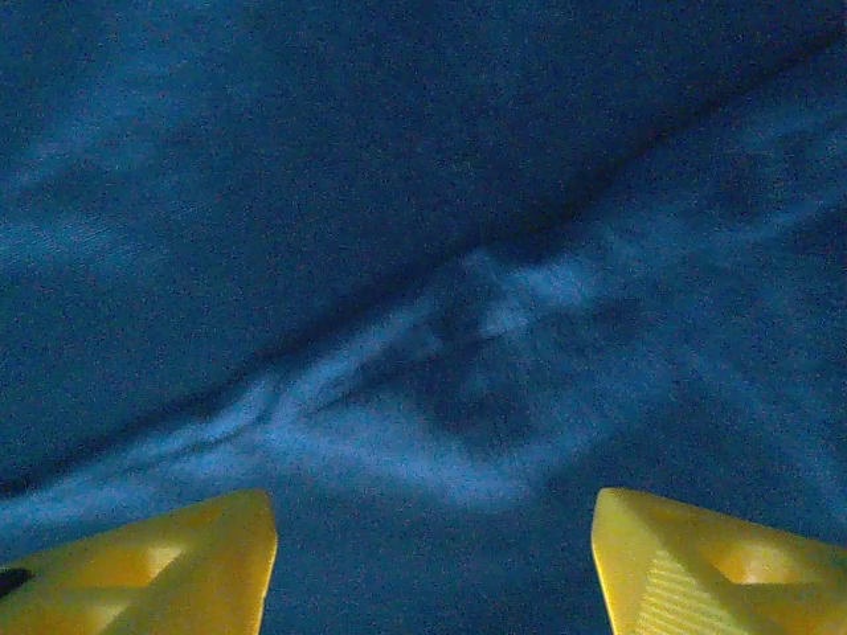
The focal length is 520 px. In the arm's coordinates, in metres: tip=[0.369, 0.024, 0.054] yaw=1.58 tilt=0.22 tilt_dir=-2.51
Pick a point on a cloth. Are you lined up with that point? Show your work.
Cloth: at (463, 359)
Spot straight below the gripper: (450, 422)
Gap right in the image ≈ 0.003 m
Gap up in the image ≈ 0.017 m
Image right, in the arm's axes = (cos(yaw), sin(yaw)) = (cos(1.58), sin(1.58)) = (-0.009, 1.000)
Image up, in the arm's axes = (-sin(yaw), cos(yaw)) = (-1.000, -0.009)
Move = gap right × image right + gap up × image up = 0.003 × (-0.009, 1.000) + 0.017 × (-1.000, -0.009) = (-0.017, 0.003) m
Goal = tip + move = (0.369, 0.024) + (-0.017, 0.003) = (0.352, 0.027) m
Length of the move = √((-0.017)² + 0.003²) = 0.017 m
Lined up (within 0.02 m)? 0.017 < 0.02, so yes
